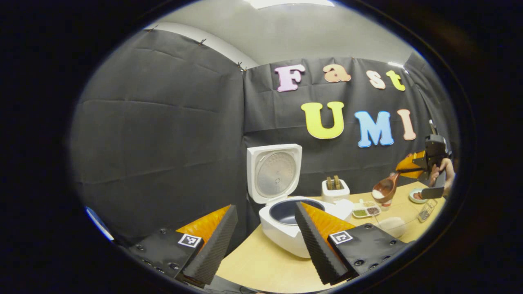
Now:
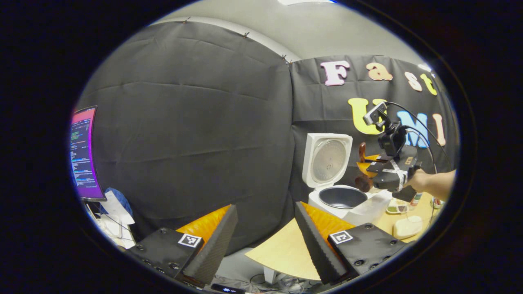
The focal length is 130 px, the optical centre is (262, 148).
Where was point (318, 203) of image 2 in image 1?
[268, 219]
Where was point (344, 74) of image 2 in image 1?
[298, 78]
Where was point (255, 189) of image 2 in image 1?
[210, 207]
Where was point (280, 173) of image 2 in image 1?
[236, 187]
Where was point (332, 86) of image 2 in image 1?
[285, 92]
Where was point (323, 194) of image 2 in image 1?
[275, 209]
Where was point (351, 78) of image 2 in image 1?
[306, 82]
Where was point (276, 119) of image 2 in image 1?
[225, 131]
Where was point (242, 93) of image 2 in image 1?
[188, 106]
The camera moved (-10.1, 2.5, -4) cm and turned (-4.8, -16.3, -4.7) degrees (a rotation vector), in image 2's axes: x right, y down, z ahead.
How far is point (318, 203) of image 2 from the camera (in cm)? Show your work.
In image 1: (268, 219)
Lens distortion: too large to triangulate
Depth ~ 43.4 cm
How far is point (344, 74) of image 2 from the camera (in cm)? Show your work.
In image 1: (298, 78)
Lens distortion: too large to triangulate
Depth ~ 81.3 cm
